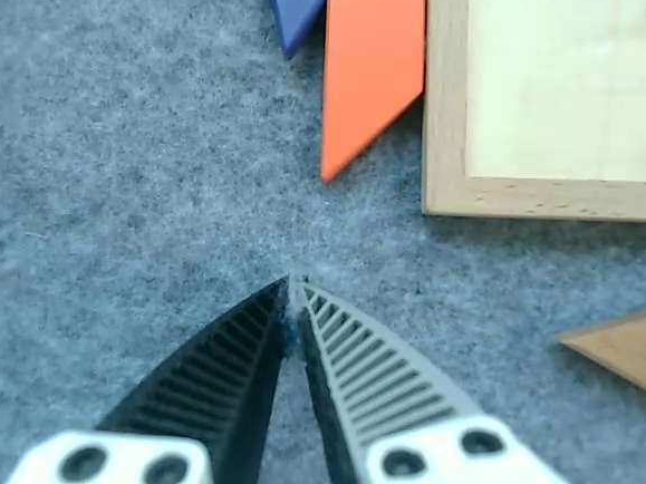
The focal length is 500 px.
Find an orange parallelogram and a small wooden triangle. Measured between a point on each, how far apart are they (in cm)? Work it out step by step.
Orange parallelogram: pixel (378, 5), depth ≈ 12.4 cm
Small wooden triangle: pixel (636, 345), depth ≈ 11.6 cm
Difference across the image ≈ 10.0 cm
Depth difference = 12.4 - 11.6 = 0.8 cm
Distance = √(difference across the image² + depth difference²) = √(10.0² + 0.8²) = 10.0 cm
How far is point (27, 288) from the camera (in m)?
0.134
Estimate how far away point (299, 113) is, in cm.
13.3
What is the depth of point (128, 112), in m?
0.136
